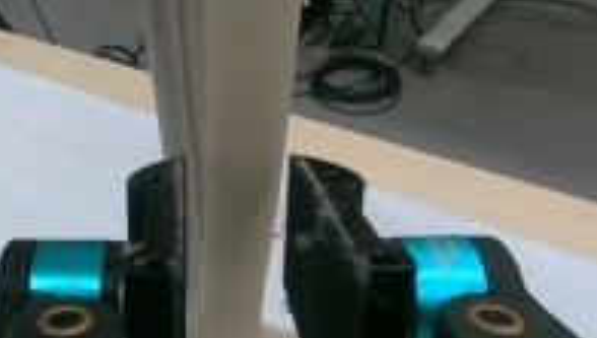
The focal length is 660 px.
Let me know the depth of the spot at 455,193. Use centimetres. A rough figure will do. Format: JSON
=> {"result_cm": 44}
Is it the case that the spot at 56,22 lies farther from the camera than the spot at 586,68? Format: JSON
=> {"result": true}
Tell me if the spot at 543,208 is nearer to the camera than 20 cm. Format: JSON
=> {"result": false}
